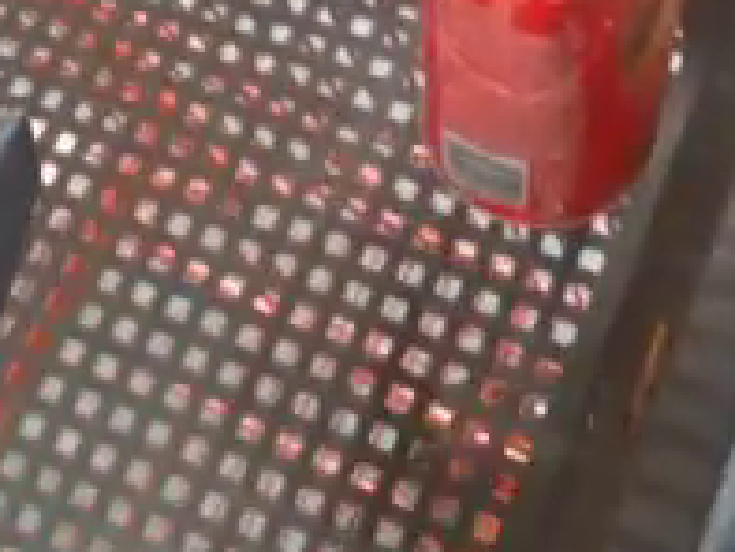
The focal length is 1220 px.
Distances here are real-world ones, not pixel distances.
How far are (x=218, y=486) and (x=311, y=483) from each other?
2.4cm

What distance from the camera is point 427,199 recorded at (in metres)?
0.34

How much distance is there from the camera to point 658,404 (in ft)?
0.79

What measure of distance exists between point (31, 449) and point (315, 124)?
11.7 centimetres

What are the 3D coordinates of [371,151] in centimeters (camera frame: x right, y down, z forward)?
(0.3, -3.5, 34.7)

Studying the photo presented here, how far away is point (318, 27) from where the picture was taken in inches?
14.30

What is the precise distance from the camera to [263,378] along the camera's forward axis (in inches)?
12.84

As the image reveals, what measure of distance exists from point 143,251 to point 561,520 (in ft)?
0.44

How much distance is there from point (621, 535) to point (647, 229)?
0.12 metres

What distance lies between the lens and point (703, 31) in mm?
345

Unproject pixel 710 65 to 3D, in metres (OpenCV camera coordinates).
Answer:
(0.097, -0.059, 0.341)

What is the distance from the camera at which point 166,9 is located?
0.37 metres

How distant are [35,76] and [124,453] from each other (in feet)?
0.39

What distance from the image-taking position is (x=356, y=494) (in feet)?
1.02

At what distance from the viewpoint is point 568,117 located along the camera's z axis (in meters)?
0.27

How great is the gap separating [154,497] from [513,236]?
0.12 meters

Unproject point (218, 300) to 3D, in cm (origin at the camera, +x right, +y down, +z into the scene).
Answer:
(-3.9, 0.6, 33.6)

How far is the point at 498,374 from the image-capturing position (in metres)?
0.32
